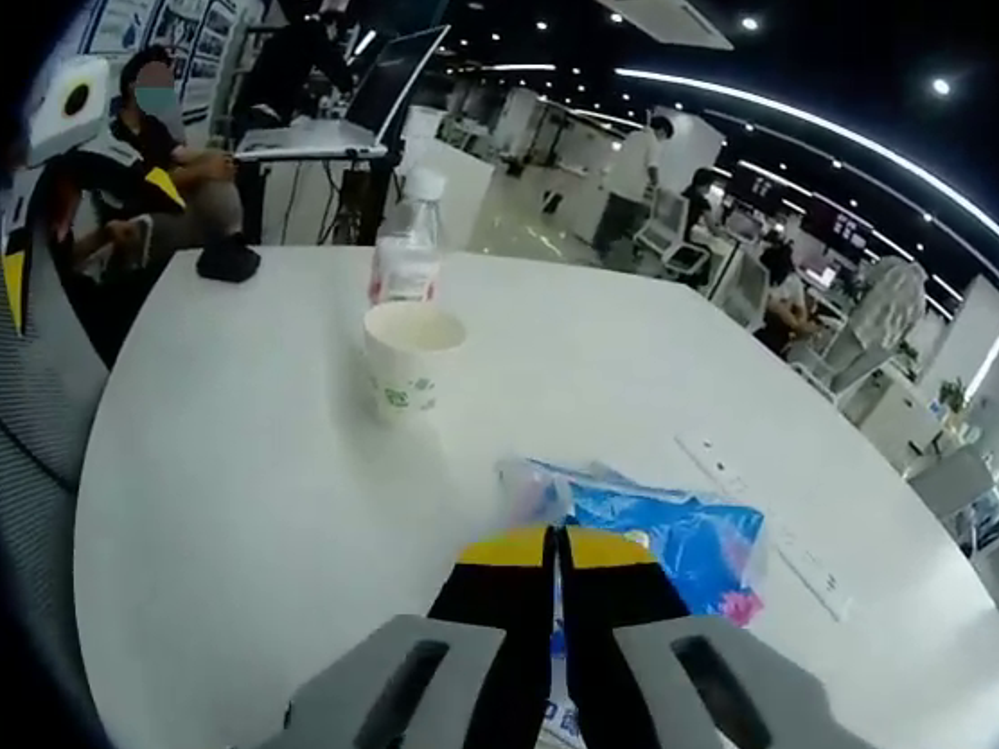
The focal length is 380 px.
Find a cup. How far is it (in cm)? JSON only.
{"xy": [412, 334], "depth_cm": 26.5}
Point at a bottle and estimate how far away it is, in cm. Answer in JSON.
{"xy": [408, 248], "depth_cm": 27.0}
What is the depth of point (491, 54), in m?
4.199
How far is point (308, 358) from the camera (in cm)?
29.6
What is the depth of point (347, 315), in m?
0.370
